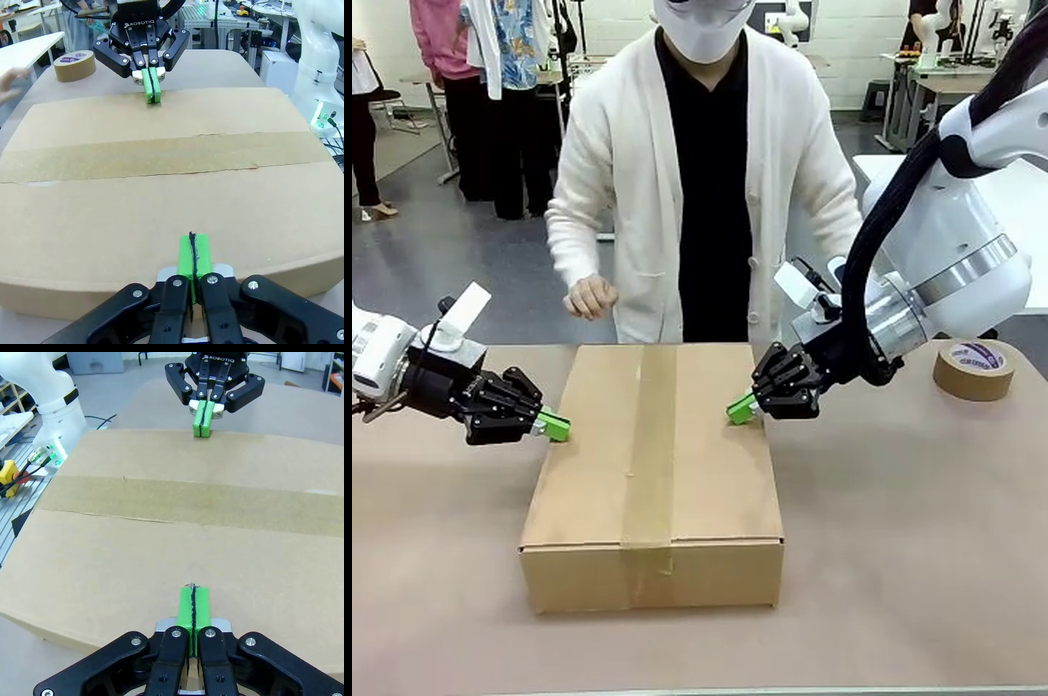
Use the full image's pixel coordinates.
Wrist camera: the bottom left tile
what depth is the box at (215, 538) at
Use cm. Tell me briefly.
Close to 19.0 cm.
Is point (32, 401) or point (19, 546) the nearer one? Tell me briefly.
point (19, 546)
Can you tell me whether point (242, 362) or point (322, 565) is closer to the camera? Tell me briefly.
Point (322, 565), by the look of it.
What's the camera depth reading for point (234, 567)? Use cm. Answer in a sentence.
I'd estimate 16.6 cm.
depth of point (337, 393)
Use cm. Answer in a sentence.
It's 234.2 cm away.
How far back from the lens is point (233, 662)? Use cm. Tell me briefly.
Depth: 9.1 cm.
